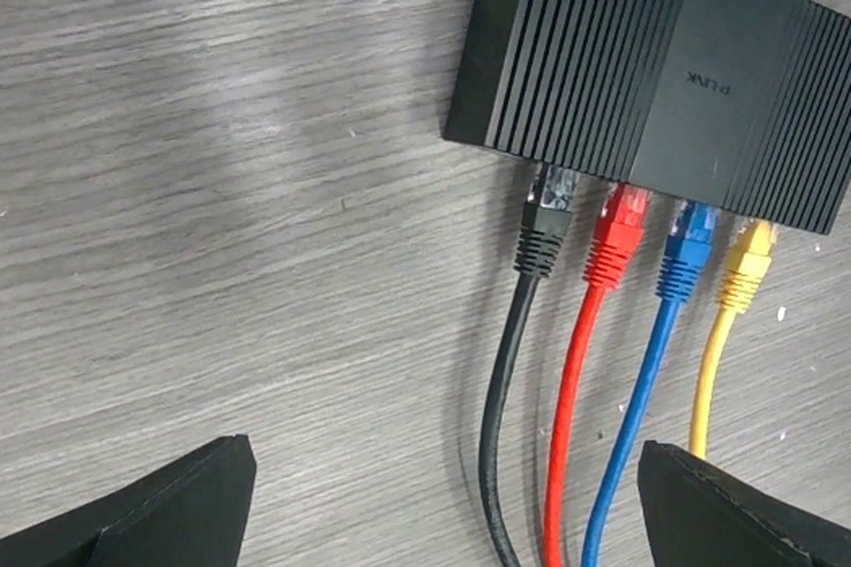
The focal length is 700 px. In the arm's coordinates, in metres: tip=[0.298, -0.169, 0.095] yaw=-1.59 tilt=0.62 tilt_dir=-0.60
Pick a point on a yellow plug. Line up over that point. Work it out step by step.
Yellow plug: pixel (751, 251)
Going straight down, the gripper lands at: (347, 335)
Offset right in the picture ≈ 0.143 m
Offset up in the picture ≈ 0.021 m
Picture right, in the arm's axes = (cos(yaw), sin(yaw)) = (cos(-1.59), sin(-1.59)) = (-0.019, -1.000)
Picture up, in the arm's axes = (-sin(yaw), cos(yaw)) = (1.000, -0.019)
Move = offset right · picture right + offset up · picture up = 0.143 · (-0.019, -1.000) + 0.021 · (1.000, -0.019) = (0.018, -0.143) m
Target = tip + move = (0.298, -0.169) + (0.018, -0.143) = (0.316, -0.312) m
Distance to move = √(0.018² + (-0.143)²) = 0.144 m
Lined up to begin with (within 0.02 m)? 0.144 ≥ 0.02, so no
